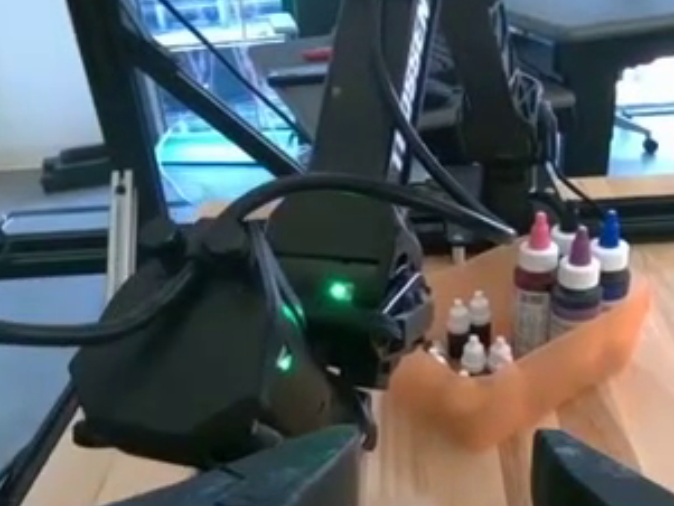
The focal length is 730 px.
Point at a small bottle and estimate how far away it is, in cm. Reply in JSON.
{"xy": [578, 274], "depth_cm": 48.8}
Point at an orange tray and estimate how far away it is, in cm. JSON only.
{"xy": [484, 408], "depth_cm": 46.9}
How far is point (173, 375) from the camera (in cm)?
20.6
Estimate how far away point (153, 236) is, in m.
0.23
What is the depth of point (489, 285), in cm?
57.5
